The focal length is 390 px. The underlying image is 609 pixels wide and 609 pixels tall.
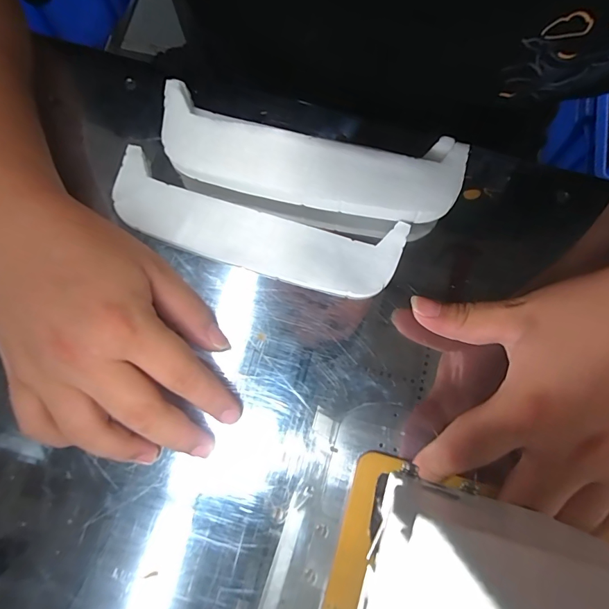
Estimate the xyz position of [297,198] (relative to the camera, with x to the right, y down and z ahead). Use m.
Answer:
(-0.004, -0.070, 0.257)

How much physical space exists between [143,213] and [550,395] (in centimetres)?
25.9

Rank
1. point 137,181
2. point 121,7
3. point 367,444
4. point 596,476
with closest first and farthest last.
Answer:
point 596,476, point 367,444, point 137,181, point 121,7

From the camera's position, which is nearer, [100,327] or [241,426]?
[100,327]

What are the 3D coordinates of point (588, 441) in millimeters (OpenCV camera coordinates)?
(126, 61, 174)

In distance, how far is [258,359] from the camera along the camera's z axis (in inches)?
9.87

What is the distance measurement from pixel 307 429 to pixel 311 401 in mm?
18

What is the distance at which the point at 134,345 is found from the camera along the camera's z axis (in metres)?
0.196

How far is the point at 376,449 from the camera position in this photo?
0.240 meters

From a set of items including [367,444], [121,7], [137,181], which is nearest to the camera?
[367,444]

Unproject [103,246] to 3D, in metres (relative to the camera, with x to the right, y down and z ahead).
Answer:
(-0.106, -0.030, 0.206)

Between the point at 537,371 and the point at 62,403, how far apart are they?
0.763 feet

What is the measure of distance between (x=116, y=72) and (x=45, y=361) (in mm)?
221

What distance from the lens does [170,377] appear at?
208 mm

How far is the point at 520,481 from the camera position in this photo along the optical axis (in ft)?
0.624

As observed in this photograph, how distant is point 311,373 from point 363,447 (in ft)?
0.181

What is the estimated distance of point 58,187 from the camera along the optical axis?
9.03 inches

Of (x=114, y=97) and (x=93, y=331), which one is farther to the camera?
(x=114, y=97)

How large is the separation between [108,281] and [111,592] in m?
0.170

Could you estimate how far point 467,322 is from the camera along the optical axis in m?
0.224

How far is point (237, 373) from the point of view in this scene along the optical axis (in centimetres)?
24.8

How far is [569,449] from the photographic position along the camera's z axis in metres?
0.178

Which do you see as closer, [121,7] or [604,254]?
[604,254]
